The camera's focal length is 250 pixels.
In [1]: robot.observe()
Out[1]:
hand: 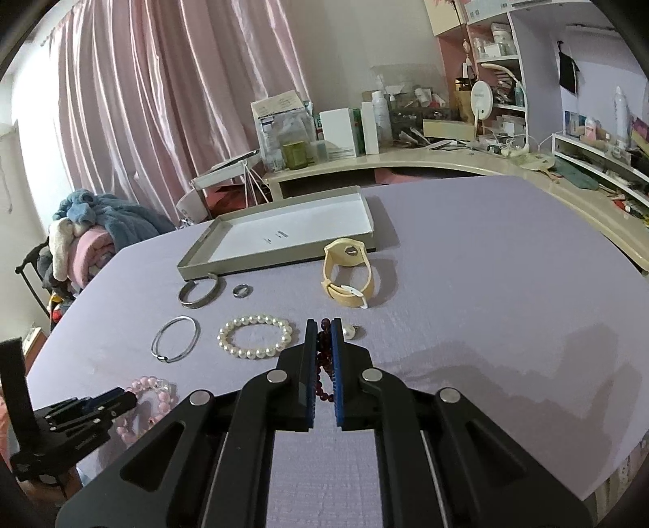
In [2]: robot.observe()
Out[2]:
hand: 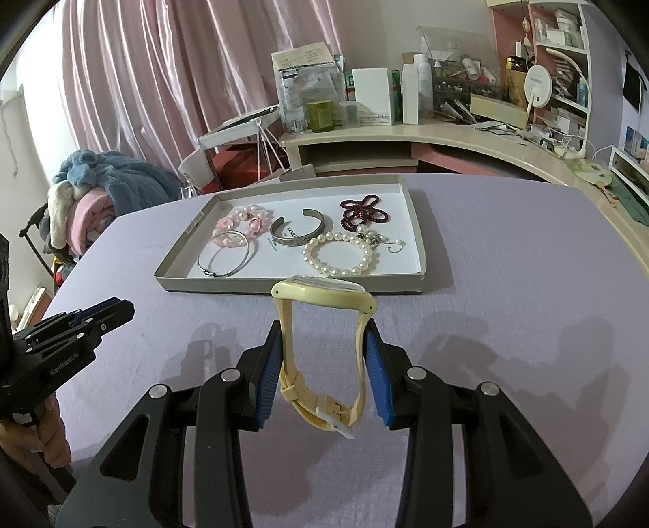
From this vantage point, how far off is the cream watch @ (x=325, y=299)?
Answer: around 98 mm
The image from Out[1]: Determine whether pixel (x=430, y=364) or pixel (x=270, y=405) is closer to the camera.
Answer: pixel (x=270, y=405)
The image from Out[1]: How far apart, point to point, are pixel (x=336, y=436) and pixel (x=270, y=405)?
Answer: around 117 mm
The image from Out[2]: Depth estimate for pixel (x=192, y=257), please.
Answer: around 310 mm
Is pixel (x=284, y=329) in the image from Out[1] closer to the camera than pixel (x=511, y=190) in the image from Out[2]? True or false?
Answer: true
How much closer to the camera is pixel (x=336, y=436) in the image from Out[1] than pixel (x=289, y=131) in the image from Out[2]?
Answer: 551 mm
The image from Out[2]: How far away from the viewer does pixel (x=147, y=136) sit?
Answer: around 931 mm
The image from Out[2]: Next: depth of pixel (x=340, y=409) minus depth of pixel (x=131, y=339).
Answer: around -102 mm
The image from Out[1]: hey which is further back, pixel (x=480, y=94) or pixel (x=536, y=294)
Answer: pixel (x=480, y=94)
